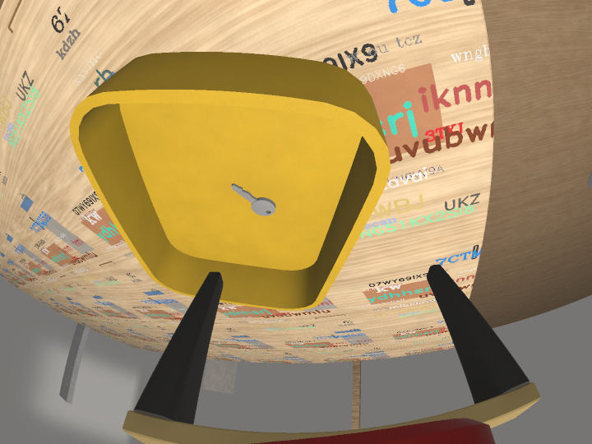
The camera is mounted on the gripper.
end effector aim correction toward the tray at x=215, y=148: 6.5 centimetres to the left, then 1.9 centimetres up
the spot at x=363, y=125 alignment move from the tool axis: 1.5 centimetres to the right, then 4.6 centimetres up
depth to the key: 20.9 centimetres
claw tip to the spot at x=247, y=17 distance: 12.5 centimetres
